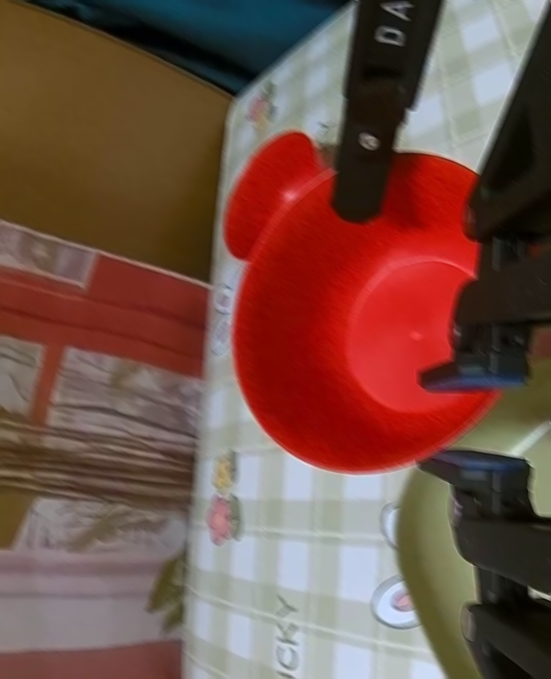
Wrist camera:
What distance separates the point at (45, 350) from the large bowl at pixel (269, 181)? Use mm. Somewhere around 253 mm.
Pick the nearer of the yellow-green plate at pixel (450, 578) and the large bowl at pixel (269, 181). Pretty sure it's the yellow-green plate.
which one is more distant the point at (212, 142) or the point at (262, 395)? That would be the point at (212, 142).
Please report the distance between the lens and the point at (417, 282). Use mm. Approximately 202 mm.
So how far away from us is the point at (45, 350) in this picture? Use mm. Its depth is about 451 mm.
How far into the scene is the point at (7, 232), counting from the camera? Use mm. Somewhere near 445 mm.
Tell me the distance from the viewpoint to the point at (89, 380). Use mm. Approximately 471 mm.
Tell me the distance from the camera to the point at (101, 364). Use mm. 483 mm.
